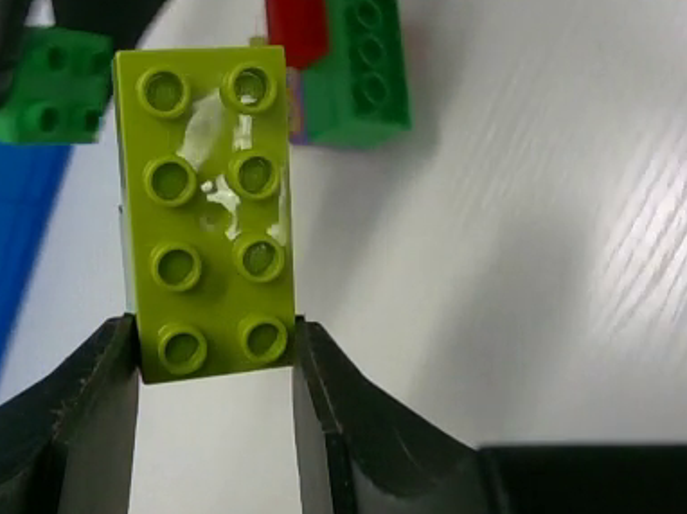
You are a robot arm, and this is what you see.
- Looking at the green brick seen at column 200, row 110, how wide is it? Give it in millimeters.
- approximately 31 millimeters
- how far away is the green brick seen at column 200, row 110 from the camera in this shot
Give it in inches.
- approximately 5.1 inches
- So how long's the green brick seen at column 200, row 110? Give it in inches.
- approximately 2.4 inches
